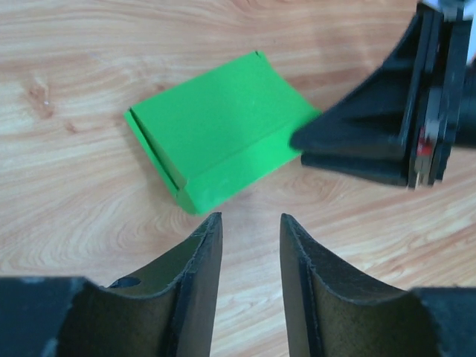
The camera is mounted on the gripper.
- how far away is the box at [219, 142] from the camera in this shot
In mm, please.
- about 228 millimetres
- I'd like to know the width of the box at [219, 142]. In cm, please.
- about 12.4 centimetres
